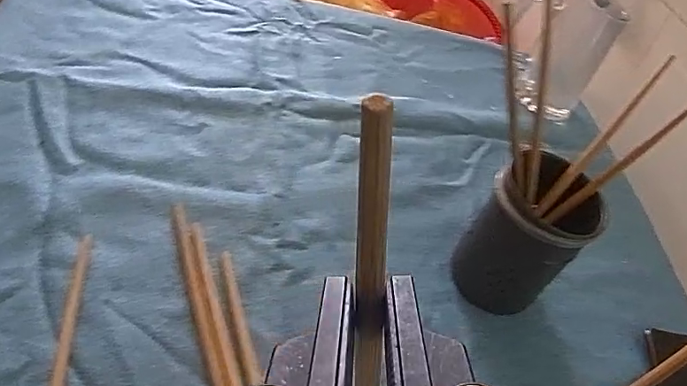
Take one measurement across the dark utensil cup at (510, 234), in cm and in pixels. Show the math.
Real size ≈ 7.2 cm
Edge pixels: (476, 214), (565, 266)
Apparent size = sqrt((565 - 476)^2 + (266 - 214)^2) = 103 px
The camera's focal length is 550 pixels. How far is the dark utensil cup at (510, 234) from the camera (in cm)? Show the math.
Distance = focal length * real size / apparent size = 550 * 7.2 / 103 = 38.4 cm
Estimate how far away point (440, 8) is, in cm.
105.3
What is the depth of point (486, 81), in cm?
63.4
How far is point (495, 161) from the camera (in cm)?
52.2
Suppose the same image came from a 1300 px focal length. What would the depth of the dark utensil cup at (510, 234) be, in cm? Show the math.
Distance = focal length * real size / apparent size = 1300 * 7.2 / 103 = 90.9 cm
